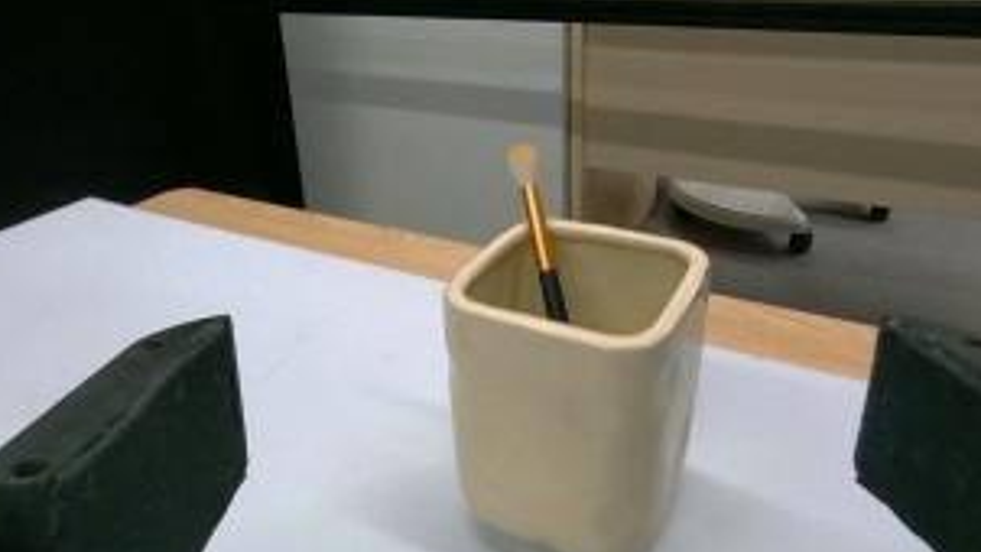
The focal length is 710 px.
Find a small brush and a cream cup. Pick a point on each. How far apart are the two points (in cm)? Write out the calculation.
Small brush: at (537, 238), depth ~ 28.0 cm
Cream cup: at (576, 391), depth ~ 22.4 cm
Difference across the image ~ 5.4 cm
Depth difference = 28.0 - 22.4 = 5.6 cm
Distance = sqrt(difference across the image**2 + depth difference**2) = sqrt(5.4**2 + 5.6**2) = 7.8 cm
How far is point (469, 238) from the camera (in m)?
1.77
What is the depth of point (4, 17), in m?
1.31
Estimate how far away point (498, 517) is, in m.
0.28
